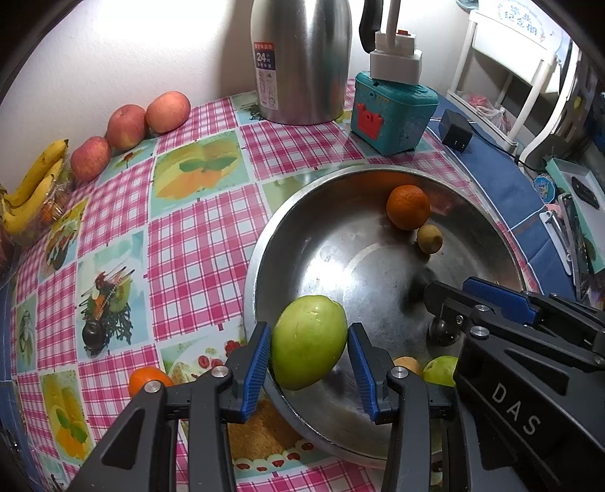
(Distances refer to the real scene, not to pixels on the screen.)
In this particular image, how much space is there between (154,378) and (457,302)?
193mm

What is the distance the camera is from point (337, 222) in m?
0.192

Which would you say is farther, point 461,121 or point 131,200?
point 461,121

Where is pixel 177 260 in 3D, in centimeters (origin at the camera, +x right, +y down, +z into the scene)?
(-11.3, -0.5, 18.2)

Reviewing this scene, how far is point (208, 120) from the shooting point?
28.1cm

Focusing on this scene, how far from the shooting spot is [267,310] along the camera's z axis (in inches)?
5.64

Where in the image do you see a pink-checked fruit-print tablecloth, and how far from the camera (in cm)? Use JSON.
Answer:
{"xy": [197, 234], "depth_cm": 19.3}

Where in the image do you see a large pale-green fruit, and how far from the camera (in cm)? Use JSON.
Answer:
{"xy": [309, 343], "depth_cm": 10.2}

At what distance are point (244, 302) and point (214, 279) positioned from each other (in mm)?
55

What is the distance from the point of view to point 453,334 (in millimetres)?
138

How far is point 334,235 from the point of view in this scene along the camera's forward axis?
191mm

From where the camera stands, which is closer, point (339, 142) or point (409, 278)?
point (409, 278)

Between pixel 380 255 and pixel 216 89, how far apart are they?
15.24 inches

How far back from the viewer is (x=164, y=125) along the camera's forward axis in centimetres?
25.5

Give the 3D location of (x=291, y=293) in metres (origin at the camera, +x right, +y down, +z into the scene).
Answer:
(-0.011, 0.019, 0.166)

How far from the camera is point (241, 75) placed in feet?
0.950

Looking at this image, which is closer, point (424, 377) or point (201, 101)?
point (424, 377)

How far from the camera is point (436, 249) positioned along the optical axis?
17.3 cm

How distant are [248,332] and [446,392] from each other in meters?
0.107
